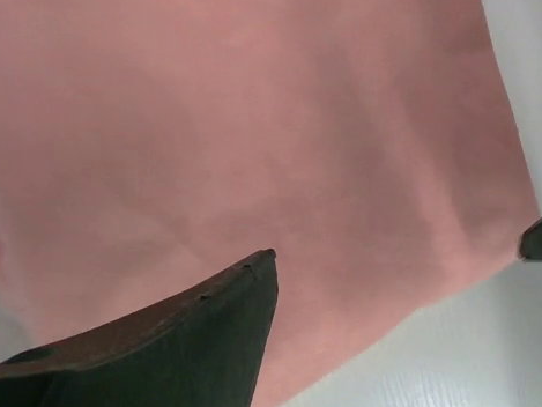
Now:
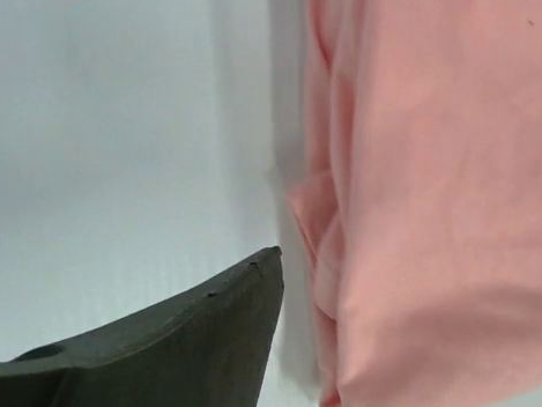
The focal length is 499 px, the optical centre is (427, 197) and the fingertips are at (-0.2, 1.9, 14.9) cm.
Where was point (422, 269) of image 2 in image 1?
[161, 271]
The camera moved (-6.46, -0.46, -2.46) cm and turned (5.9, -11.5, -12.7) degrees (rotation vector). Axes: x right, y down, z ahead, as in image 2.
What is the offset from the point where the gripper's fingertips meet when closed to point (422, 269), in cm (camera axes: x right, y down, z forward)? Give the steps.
In image 1: (161, 271)
Lens distortion: small
With the camera's turn undone = (161, 271) rotated by (-5.9, 11.5, 12.7) degrees = (261, 270)
Shift in x = 261 - 422 = -161 px
Pixels from centre = 261 - 427 = -166 px
Depth = (focal length × move right - pixels from centre × move ahead) / shift = (499 × (-6.46) - (-166) × (-2.46)) / (-161) = (-3223.54 - 408.36) / (-161) = -3631.9 / (-161) = 22.6 cm
Right of the camera = (x - centre x) × depth / focal length = (422 - 427) × 22.6 / 499 = -0.2 cm
Down from the camera = (y - centre y) × depth / focal length = (269 - 197) × 22.6 / 499 = 3.3 cm
Offset = (right, down, depth) - fingertips = (-0.2, 3.3, 22.6) - (-0.2, 1.9, 14.9) = (0.0, 1.4, 7.7) cm
Between the fingers? no
